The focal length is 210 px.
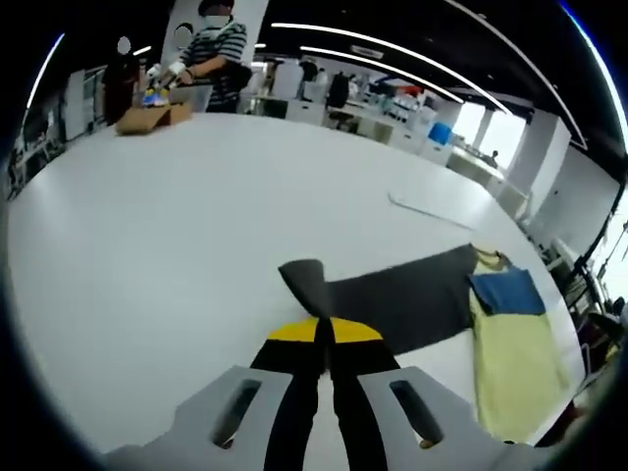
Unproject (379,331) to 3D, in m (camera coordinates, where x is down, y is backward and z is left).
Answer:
(0.112, -0.210, -0.064)

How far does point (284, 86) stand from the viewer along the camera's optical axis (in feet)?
6.128

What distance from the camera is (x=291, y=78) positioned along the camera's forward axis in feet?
5.933

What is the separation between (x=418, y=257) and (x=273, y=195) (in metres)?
0.284

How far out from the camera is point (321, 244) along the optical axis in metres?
0.307

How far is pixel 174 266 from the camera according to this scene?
222mm

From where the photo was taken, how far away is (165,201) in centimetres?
30.8

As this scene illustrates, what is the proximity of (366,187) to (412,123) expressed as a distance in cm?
218.2

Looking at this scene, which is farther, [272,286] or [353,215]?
[353,215]

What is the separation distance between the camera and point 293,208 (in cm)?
36.5

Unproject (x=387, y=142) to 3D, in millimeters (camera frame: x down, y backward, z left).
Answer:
(-1008, -2136, -728)

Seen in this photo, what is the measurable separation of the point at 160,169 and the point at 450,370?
2.242 feet

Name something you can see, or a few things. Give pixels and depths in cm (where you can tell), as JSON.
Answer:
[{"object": "thin pale sheet", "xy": [433, 210], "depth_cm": 47.9}, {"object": "cardboard box", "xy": [148, 116]}, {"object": "grey sleeve", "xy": [392, 299], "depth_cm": 24.6}, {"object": "white table", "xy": [148, 255], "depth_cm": 21.9}]

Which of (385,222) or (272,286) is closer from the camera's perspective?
(272,286)

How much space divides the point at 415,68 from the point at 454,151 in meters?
4.017

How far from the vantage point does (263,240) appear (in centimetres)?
29.2

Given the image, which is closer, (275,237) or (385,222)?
(275,237)

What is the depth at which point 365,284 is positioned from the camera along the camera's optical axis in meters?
0.258
